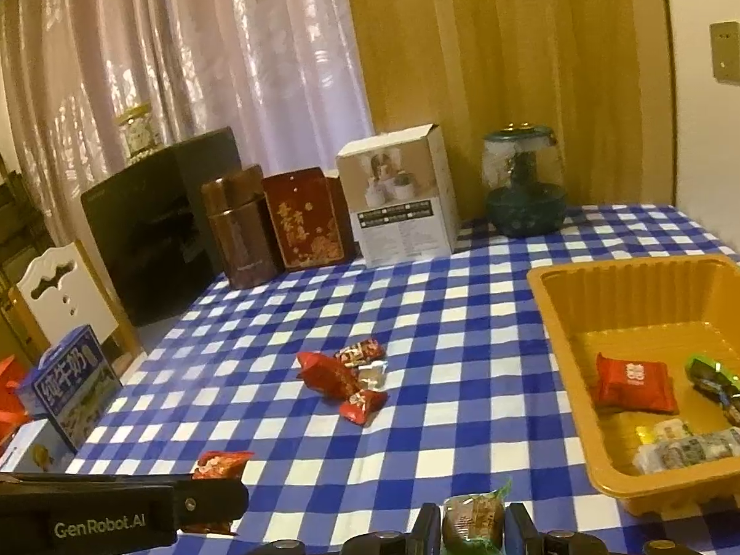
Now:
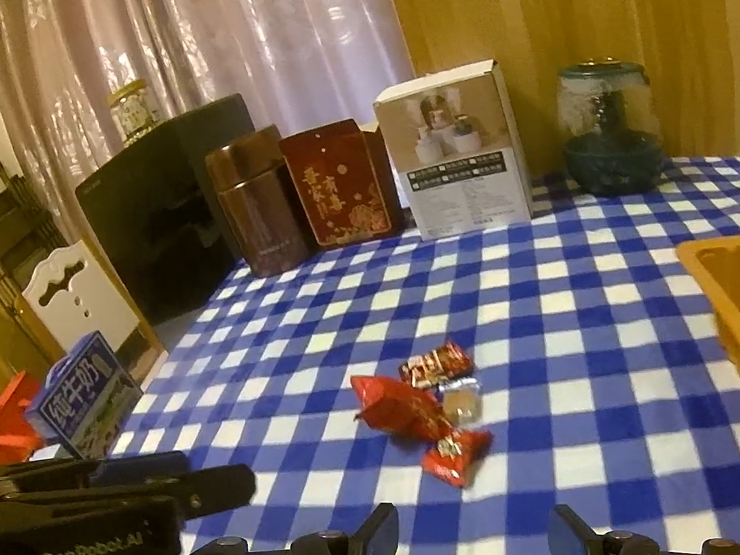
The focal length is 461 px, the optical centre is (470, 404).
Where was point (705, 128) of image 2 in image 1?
[614, 180]
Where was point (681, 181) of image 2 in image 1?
[583, 225]
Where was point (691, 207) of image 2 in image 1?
[582, 245]
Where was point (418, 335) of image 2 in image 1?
[351, 335]
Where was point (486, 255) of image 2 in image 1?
[411, 280]
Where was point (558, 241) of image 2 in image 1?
[467, 271]
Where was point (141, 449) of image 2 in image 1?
[134, 409]
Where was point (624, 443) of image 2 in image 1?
[475, 401]
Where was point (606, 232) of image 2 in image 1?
[506, 265]
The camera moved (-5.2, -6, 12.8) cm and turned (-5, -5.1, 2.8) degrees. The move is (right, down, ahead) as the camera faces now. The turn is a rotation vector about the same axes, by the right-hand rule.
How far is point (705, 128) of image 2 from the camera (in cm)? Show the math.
Match in image 1: (614, 180)
Lens distortion: too large to triangulate
Depth ~ 51.8 cm
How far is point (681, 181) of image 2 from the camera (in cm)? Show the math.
Match in image 1: (583, 225)
Lens distortion: too large to triangulate
Depth ~ 50.1 cm
